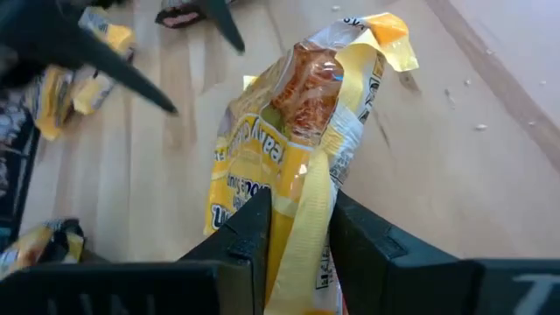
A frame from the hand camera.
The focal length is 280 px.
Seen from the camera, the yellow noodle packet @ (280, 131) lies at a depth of 10.2 centimetres.
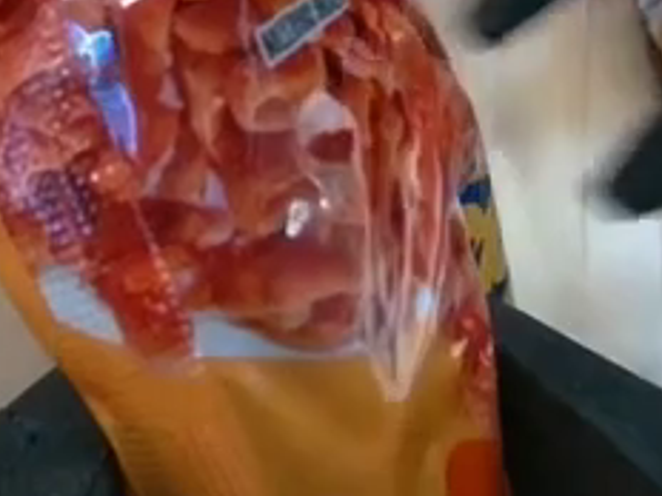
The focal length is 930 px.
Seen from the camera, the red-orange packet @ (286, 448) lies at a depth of 7.3 centimetres.
